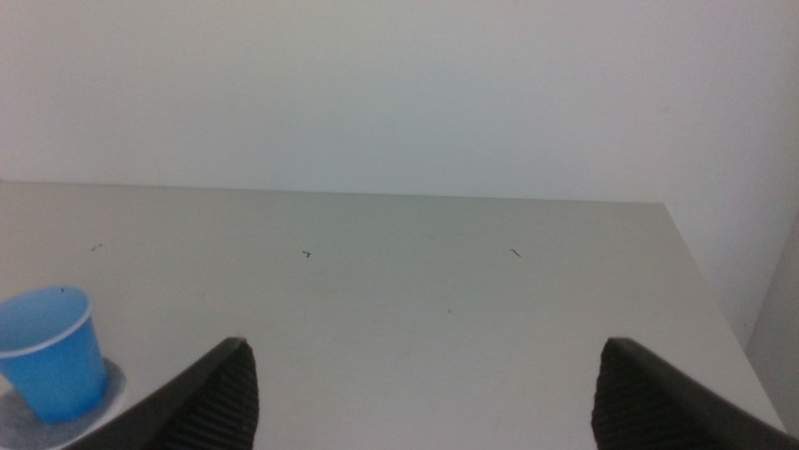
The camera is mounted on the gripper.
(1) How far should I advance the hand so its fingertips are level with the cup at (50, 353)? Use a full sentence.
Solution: The forward offset of the cup at (50, 353) from the gripper's fingertips along the tool axis is 8.2 inches.
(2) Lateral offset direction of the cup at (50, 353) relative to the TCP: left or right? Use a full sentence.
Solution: For alignment with the cup at (50, 353), the direction of travel is left.
